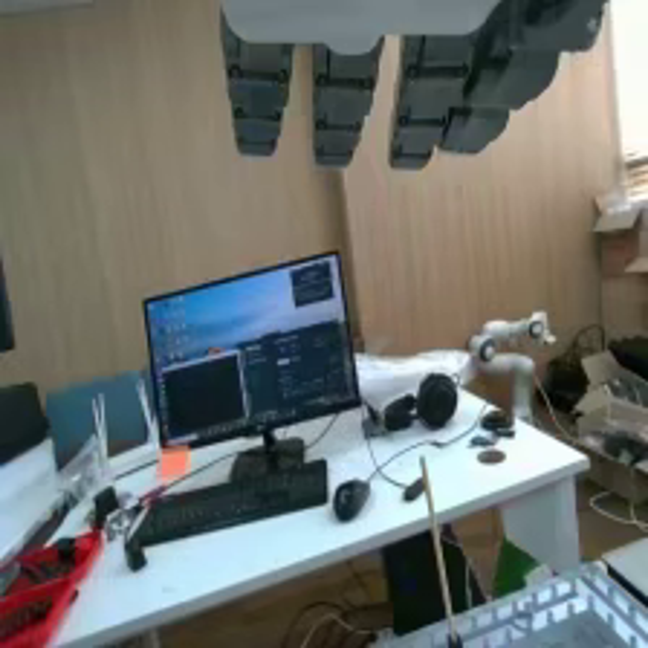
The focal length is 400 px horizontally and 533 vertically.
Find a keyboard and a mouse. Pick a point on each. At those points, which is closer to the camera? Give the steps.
Keyboard: at (305, 487), depth ~ 87.7 cm
Mouse: at (348, 499), depth ~ 77.2 cm
Depths: 77.2 < 87.7
Closer to the camera: mouse
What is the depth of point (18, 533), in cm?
101.4
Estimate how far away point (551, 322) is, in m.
2.906
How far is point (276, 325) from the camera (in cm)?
104.4
